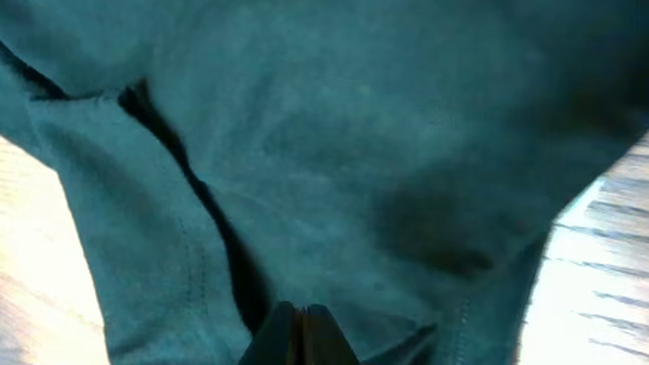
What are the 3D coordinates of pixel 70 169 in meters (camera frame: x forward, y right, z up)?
(0.221, -0.120, 0.006)

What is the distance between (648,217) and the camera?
0.14 metres

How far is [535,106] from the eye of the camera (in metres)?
0.13

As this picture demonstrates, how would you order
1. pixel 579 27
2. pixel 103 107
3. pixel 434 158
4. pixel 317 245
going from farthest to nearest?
pixel 103 107, pixel 317 245, pixel 434 158, pixel 579 27

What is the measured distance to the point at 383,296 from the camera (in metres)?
0.17

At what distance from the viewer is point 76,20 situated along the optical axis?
211 mm

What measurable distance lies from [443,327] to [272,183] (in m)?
0.08

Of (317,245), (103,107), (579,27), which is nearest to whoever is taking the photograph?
(579,27)

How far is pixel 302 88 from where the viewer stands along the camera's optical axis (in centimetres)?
16.0

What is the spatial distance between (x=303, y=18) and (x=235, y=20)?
2.9 centimetres

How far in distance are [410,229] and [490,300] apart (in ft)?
0.12

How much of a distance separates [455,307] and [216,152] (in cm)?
10.4

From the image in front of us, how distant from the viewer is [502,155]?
0.14 metres

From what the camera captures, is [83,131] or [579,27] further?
[83,131]

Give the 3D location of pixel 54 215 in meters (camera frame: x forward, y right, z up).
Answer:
(0.311, -0.179, -0.022)

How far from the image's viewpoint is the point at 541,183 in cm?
14.6

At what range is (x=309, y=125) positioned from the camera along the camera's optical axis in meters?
0.16

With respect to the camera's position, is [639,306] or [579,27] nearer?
[579,27]

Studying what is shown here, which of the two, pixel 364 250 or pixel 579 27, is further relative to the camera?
pixel 364 250

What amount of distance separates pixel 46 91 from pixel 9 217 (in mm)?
159

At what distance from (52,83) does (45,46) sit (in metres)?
0.02

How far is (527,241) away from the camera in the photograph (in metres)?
0.16

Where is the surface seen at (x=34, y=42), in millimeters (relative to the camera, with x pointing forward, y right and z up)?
(229, -145, 70)
